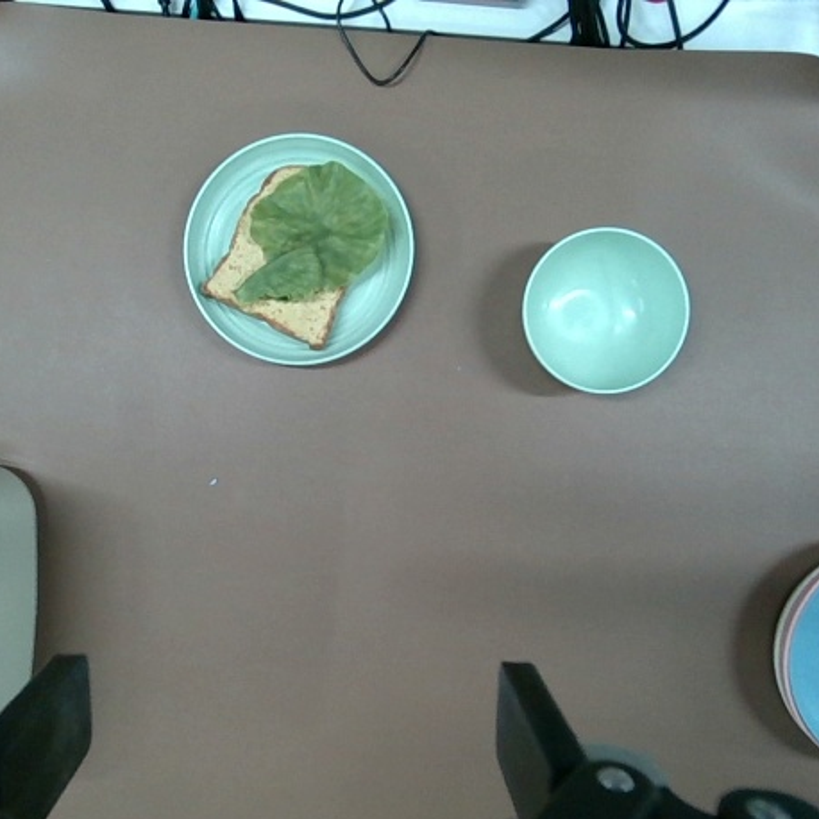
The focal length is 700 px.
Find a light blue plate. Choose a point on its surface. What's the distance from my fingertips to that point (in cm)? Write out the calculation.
Where the fingertips would meet: at (294, 698), depth ~ 16.4 cm
Light blue plate: at (374, 299), depth ~ 60.9 cm
Forward = object depth - fingertip depth = 60.9 - 16.4 = 44.5 cm
Right of the fingertips ~ 4.2 cm
Down from the fingertips ~ -18.3 cm
Distance = sqrt(forward**2 + right**2 + down**2) = sqrt(44.5**2 + 4.2**2 + (-18.3)**2) = 48.3 cm
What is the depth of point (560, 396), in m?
0.615
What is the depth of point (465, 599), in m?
0.622
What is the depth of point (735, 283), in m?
0.606
